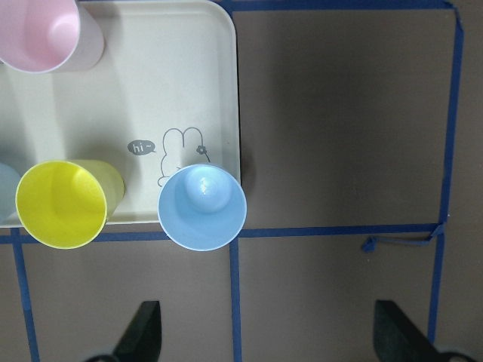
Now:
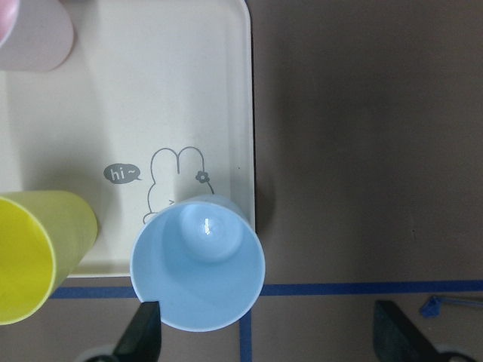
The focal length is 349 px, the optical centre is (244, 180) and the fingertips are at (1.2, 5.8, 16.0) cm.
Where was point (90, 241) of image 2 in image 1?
[120, 197]
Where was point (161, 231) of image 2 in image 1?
[174, 189]
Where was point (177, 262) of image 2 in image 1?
[184, 210]
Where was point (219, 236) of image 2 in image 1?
[215, 193]
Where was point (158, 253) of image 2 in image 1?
[171, 203]
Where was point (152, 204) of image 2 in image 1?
[164, 170]
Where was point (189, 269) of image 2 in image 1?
[193, 215]
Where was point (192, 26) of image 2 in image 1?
[193, 39]
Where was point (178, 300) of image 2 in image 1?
[188, 233]
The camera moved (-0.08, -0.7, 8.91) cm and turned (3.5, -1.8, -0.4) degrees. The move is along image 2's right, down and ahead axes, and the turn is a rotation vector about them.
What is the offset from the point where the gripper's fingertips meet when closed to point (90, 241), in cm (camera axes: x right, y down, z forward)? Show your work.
Match in image 1: (120, 197)
Lens distortion: small
With the camera's turn undone = (120, 197) rotated by (-3.5, 1.8, 0.4) degrees = (131, 217)
Shift in x = 131 - 90 = 41 px
Pixels from centre = 131 - 244 = -113 px
Depth = (focal length * move right - pixels from centre * move ahead) / shift = (349 * (-0.08) - (-113) * 8.91) / 41 = (-27.92 - (-1006.83)) / 41 = 978.91 / 41 = 23.9 cm
Right of the camera = (x - centre x) * depth / focal length = (90 - 244) * 23.9 / 349 = -10.5 cm
Down from the camera = (y - centre y) * depth / focal length = (241 - 180) * 23.9 / 349 = 4.2 cm
From the fingertips = (right, down, depth) - fingertips = (-10.5, 4.2, 23.9) - (1.2, 5.8, 16.0) = (-11.7, -1.6, 7.9) cm
Between the fingers? no
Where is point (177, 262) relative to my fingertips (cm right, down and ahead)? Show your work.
Match in image 1: (184, 210)
Lens distortion: small
With the camera's turn undone = (184, 210) rotated by (-3.5, 1.8, 0.4) degrees = (195, 231)
Shift in y = 231 - 262 = -31 px
Pixels from centre = 231 - 180 = 51 px
Depth = (focal length * move down - pixels from centre * move ahead) / shift = (349 * (-0.7) - 51 * 8.91) / (-31) = (-244.3 - 454.41) / (-31) = -698.71 / (-31) = 22.5 cm
Right of the camera = (x - centre x) * depth / focal length = (177 - 244) * 22.5 / 349 = -4.3 cm
Down from the camera = (y - centre y) * depth / focal length = (262 - 180) * 22.5 / 349 = 5.3 cm
From the fingertips = (right, down, depth) - fingertips = (-4.3, 5.3, 22.5) - (1.2, 5.8, 16.0) = (-5.5, -0.5, 6.5) cm
Between the fingers? no
